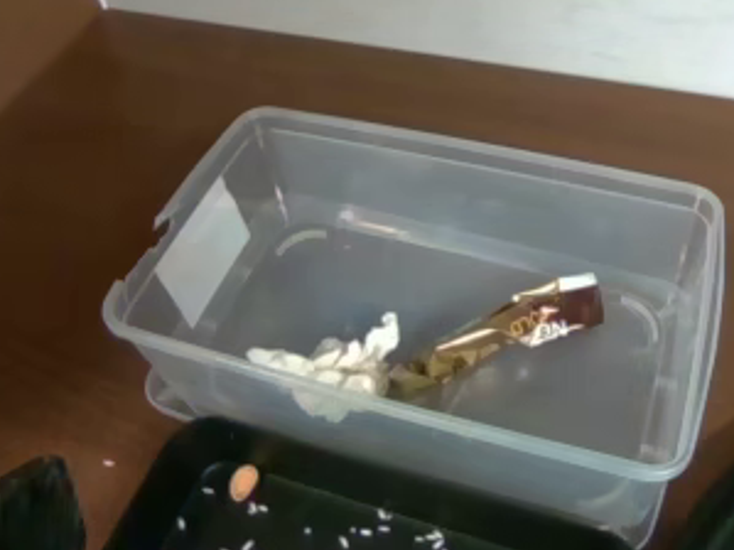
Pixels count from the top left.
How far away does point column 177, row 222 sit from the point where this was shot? 49.6 centimeters
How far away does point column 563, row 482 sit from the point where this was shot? 38.0 centimeters
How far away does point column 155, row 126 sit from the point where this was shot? 70.9 centimeters
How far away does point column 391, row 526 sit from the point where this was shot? 45.7 centimeters
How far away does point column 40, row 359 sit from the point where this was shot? 57.3 centimeters
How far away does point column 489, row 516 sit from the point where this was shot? 43.2 centimeters
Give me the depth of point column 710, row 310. 39.4 centimeters
